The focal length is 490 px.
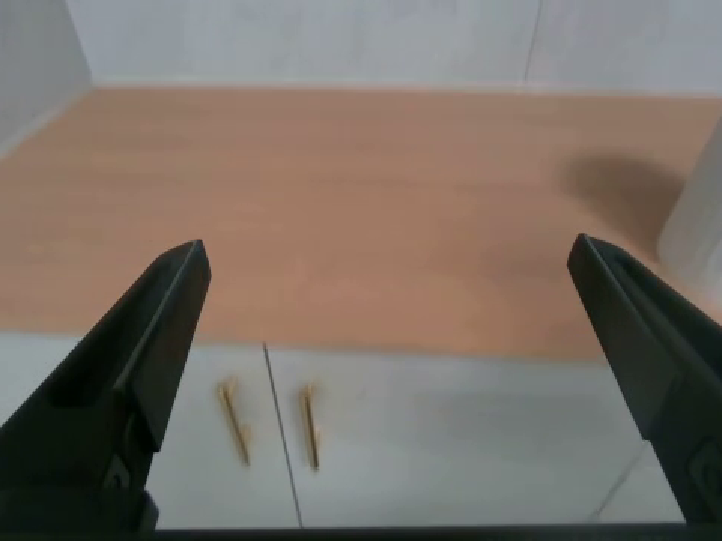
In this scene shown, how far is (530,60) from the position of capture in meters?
0.841

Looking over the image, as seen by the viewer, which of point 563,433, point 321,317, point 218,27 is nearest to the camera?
point 321,317

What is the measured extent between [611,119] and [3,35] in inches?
35.72

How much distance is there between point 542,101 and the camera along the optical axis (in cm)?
84.8

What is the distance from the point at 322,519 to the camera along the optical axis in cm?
73.3

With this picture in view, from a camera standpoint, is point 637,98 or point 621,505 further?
point 637,98

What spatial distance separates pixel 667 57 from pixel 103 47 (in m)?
0.966

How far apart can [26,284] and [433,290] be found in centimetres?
38.6

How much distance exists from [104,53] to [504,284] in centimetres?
82.4

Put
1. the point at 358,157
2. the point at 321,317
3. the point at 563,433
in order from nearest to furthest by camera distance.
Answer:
the point at 321,317 < the point at 563,433 < the point at 358,157

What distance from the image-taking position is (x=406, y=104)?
0.828 meters

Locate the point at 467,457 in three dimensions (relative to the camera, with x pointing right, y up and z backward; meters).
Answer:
(0.122, -0.217, -0.570)

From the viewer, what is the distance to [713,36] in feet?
2.616

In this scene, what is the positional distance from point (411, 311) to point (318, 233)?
0.148 meters

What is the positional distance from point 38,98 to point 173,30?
24.6cm

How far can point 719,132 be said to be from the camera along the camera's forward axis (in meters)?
0.419

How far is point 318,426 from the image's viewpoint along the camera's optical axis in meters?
0.543

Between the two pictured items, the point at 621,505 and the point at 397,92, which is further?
the point at 397,92

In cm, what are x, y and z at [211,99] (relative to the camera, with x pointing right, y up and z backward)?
(-25.4, 28.9, -83.3)

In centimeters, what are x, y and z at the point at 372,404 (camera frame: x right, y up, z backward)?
(1.1, -13.8, -50.3)

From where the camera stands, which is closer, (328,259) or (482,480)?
(328,259)

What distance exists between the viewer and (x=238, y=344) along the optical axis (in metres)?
0.429

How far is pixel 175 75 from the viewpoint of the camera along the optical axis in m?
0.895
